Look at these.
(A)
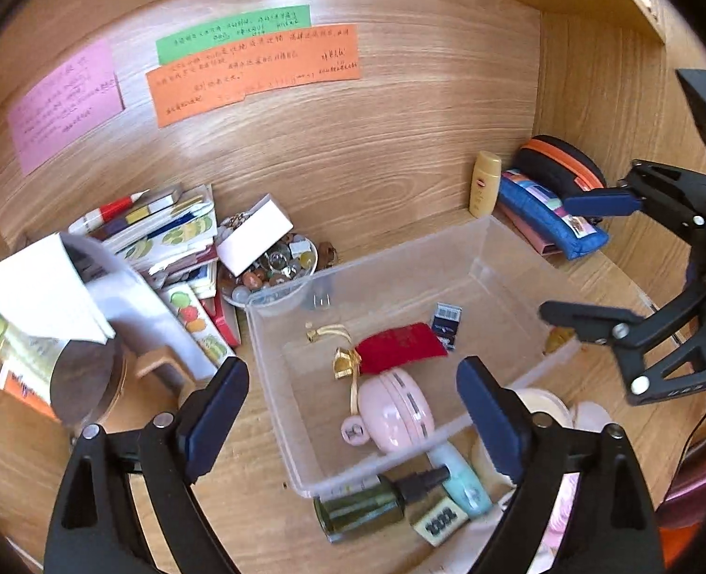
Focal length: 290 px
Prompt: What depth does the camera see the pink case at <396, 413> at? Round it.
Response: 16 centimetres

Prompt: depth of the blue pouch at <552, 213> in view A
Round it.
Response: 30 centimetres

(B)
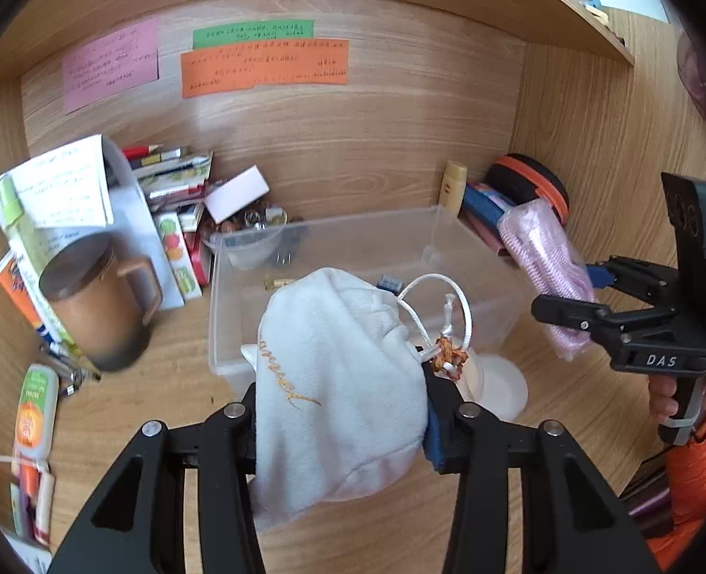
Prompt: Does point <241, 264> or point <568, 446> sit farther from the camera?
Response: point <241, 264>

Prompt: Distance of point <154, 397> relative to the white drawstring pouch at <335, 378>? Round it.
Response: 22 centimetres

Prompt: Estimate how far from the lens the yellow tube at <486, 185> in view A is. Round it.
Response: 35 centimetres

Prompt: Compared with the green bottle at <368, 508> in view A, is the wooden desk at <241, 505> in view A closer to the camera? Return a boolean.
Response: false

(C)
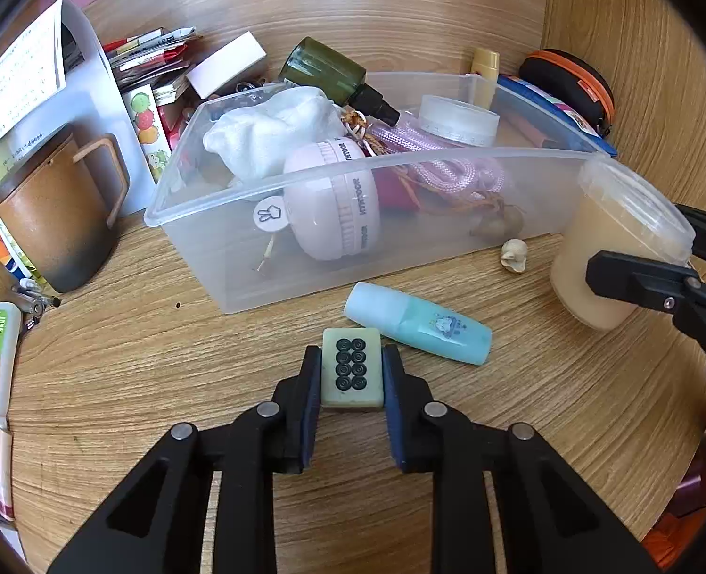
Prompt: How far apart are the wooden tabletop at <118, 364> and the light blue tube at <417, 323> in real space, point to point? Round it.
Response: 17 centimetres

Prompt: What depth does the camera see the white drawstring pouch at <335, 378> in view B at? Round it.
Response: 8 centimetres

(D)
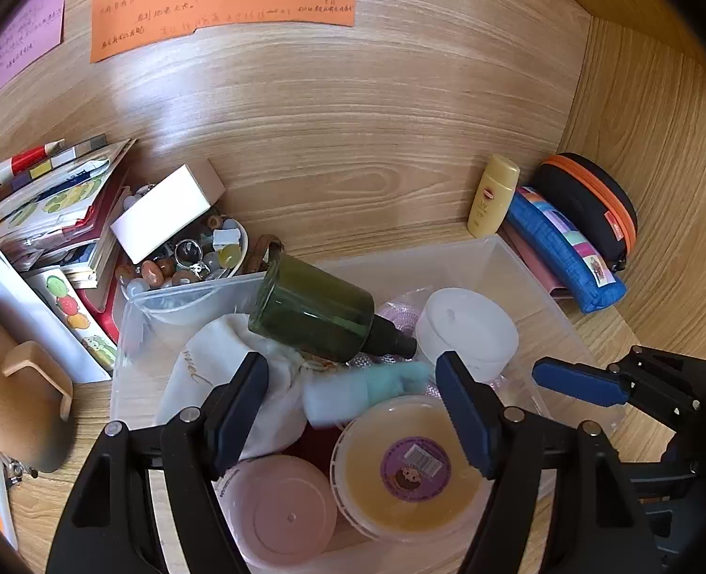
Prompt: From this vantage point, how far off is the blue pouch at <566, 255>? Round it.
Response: 23 centimetres

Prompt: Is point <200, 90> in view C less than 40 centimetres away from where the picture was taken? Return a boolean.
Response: true

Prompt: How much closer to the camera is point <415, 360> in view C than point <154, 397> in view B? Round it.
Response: 7 centimetres

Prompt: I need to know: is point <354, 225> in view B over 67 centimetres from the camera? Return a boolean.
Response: false

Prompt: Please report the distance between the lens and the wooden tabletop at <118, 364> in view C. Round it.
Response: 12 centimetres

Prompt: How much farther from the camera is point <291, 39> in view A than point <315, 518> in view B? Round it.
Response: 4 centimetres

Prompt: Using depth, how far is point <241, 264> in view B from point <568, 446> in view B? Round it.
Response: 32 centimetres

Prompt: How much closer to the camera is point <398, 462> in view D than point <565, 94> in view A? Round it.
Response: 17 centimetres

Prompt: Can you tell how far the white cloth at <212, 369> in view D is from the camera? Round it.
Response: 11 centimetres

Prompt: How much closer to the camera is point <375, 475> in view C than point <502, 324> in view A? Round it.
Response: 17 centimetres

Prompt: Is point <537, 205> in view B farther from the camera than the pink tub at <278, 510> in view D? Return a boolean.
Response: true

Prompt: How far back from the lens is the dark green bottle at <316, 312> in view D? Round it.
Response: 13 centimetres

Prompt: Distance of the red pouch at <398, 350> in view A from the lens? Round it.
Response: 21 centimetres

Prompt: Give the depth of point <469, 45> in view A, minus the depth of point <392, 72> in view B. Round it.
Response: -6 centimetres

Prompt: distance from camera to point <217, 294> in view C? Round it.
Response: 13 centimetres

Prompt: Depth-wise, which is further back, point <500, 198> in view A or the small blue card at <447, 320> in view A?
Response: point <500, 198> in view A

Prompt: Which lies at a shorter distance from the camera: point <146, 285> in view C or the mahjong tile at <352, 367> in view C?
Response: the mahjong tile at <352, 367> in view C

